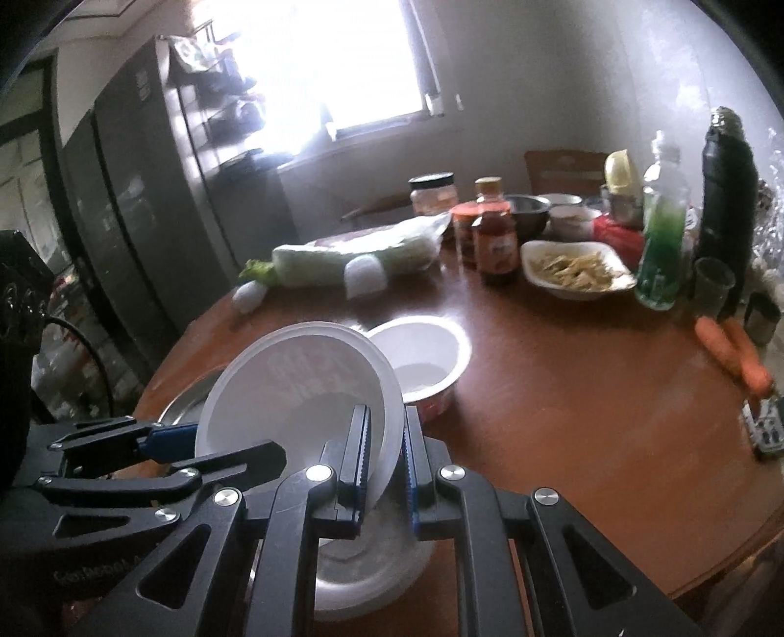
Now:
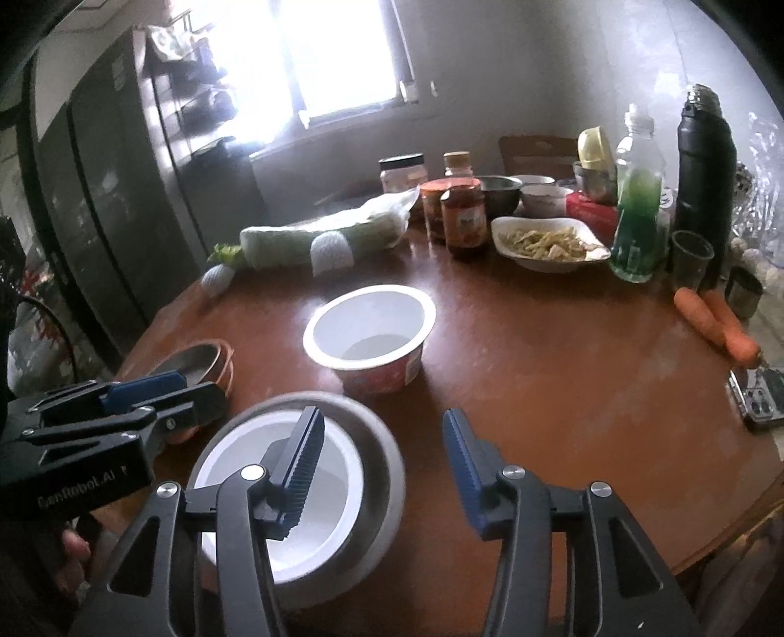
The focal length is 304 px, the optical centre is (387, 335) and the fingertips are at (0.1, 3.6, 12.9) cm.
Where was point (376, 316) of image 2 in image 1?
[411, 345]
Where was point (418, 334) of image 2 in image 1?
[453, 370]
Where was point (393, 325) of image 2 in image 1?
[428, 354]
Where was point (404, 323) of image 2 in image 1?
[438, 353]
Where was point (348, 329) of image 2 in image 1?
[384, 356]
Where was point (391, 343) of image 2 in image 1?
[426, 373]
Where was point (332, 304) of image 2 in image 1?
[369, 333]
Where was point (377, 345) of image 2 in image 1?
[412, 374]
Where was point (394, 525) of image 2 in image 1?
[426, 553]
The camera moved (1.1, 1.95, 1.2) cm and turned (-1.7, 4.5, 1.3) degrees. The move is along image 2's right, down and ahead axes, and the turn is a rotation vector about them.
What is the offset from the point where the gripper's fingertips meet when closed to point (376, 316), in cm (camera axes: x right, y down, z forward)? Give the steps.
Same point in image 1: (411, 345)
Lens distortion: small
Without the rotation = (411, 345) rotated by (1.7, -4.5, -1.3) degrees = (387, 336)
Disparity in y = 336 - 316 = 20 px
Pixels from centre = 336 - 335 = 1 px
Depth = (focal length · move down - pixels from centre · move ahead) / disparity = (304 · 1.95 - 1 · 1.2) / 20 = (592.8 - 1.2) / 20 = 591.6 / 20 = 29.6 cm
Right of the camera = (x - centre x) · depth / focal length = (376 - 387) · 29.6 / 304 = -1.1 cm
Down from the camera = (y - centre y) · depth / focal length = (316 - 335) · 29.6 / 304 = -1.8 cm
From the fingertips = (right, down, depth) - fingertips = (-1.1, -1.8, 29.6) - (0.1, 3.6, 12.9) = (-1.2, -5.4, 16.7) cm
Is that point where the fingertips would close? no
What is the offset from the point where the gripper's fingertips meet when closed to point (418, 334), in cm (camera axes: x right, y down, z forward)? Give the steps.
Same point in image 1: (453, 370)
Lens distortion: small
Without the rotation = (453, 370) rotated by (1.7, -4.5, -1.3) degrees = (429, 359)
Disparity in y = 359 - 334 = 25 px
Pixels from centre = 359 - 335 = 24 px
Depth = (focal length · move down - pixels from centre · move ahead) / disparity = (304 · 1.95 - 24 · 1.2) / 25 = (592.8 - 28.8) / 25 = 564 / 25 = 22.6 cm
Right of the camera = (x - centre x) · depth / focal length = (418 - 387) · 22.6 / 304 = 2.3 cm
Down from the camera = (y - centre y) · depth / focal length = (334 - 335) · 22.6 / 304 = -0.1 cm
From the fingertips = (right, down, depth) - fingertips = (2.3, -0.1, 22.6) - (0.1, 3.6, 12.9) = (2.2, -3.7, 9.7) cm
Is that point where the fingertips would close? no
